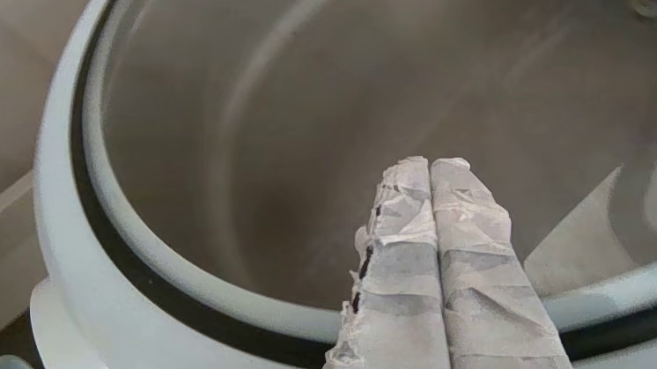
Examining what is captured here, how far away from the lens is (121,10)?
27.7 cm

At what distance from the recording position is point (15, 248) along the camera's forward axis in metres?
0.402

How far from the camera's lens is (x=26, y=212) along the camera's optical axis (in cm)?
40.0

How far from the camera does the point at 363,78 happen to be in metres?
0.331

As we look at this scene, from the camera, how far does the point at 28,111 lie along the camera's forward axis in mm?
418

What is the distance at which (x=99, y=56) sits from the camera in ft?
0.848

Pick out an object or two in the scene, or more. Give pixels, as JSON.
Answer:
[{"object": "glass", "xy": [239, 109]}]

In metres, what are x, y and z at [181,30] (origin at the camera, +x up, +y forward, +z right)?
(0.077, 0.301, -0.073)

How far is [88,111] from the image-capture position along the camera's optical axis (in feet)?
0.775

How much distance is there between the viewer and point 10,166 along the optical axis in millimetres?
431
